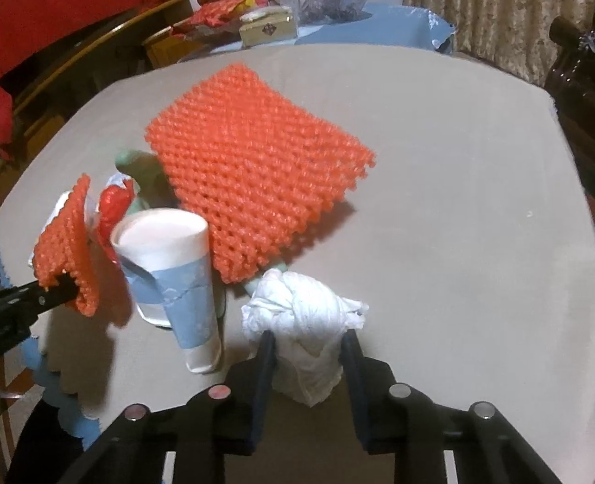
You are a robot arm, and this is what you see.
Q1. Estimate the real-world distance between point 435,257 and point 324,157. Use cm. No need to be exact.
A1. 10

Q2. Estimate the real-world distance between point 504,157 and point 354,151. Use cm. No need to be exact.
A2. 18

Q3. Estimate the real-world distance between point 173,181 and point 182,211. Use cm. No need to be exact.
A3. 3

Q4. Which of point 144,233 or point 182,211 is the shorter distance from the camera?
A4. point 144,233

